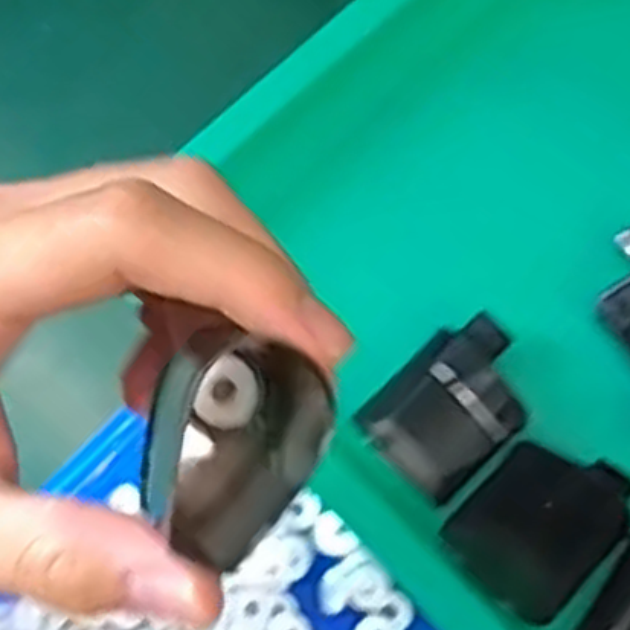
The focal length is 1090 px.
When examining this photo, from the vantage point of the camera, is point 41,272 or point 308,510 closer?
point 41,272

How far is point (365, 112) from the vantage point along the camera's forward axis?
378 millimetres

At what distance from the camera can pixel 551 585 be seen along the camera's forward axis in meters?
0.33

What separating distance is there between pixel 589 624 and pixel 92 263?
0.698 feet

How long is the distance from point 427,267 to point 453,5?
9.6 centimetres

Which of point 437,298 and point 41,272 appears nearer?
point 41,272

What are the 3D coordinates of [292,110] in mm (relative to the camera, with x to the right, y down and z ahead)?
(-8, -69, 368)

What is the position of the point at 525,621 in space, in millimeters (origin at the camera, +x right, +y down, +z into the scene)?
(58, 85, 325)

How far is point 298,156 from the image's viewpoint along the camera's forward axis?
36.7cm

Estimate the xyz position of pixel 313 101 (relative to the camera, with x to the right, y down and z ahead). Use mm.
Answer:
(0, -73, 371)

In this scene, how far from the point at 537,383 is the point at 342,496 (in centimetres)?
7.3

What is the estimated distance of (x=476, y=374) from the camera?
34.9cm

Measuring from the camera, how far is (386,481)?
1.124 ft

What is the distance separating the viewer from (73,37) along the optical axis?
0.44m

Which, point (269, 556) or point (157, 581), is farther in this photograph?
point (269, 556)

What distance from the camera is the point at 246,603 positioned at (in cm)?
36.6

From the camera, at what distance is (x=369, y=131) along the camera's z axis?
378mm

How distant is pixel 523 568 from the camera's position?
329 mm

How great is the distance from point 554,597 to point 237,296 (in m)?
0.18

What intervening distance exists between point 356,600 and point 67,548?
194 mm
